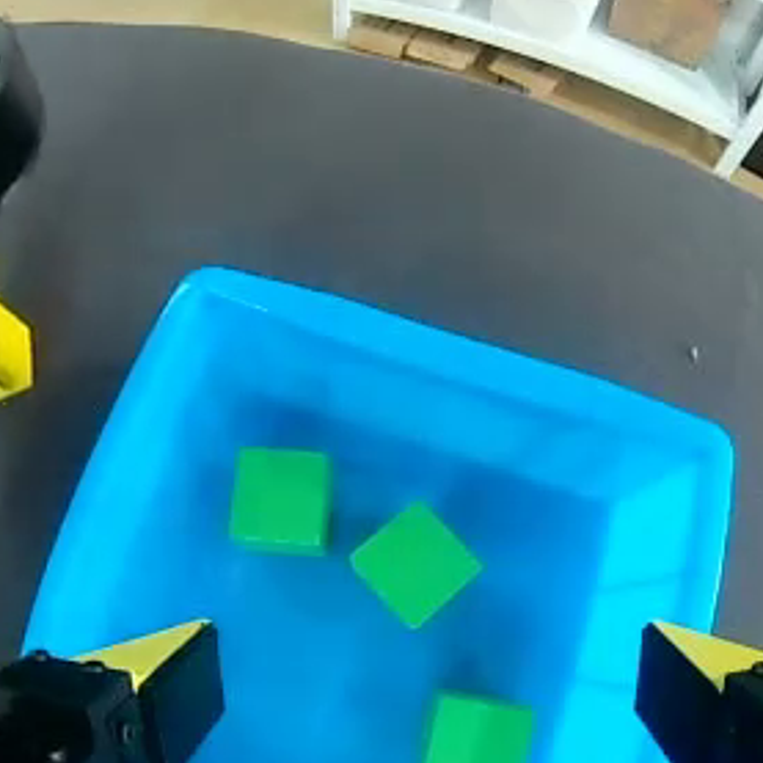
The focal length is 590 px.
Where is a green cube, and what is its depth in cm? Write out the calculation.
Position in the image: (417, 563)
Opposite edges: (383, 528), (448, 600)
Size in the image = √((448 − 383)² + (600 − 528)²) = 97 px
True size ≈ 2.8 cm
Depth = focal length × true size ÷ size in the image = 590 × 2.8 ÷ 97 = 17.0 cm
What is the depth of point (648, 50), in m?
1.19
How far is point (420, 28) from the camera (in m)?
1.26
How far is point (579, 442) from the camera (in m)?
0.17
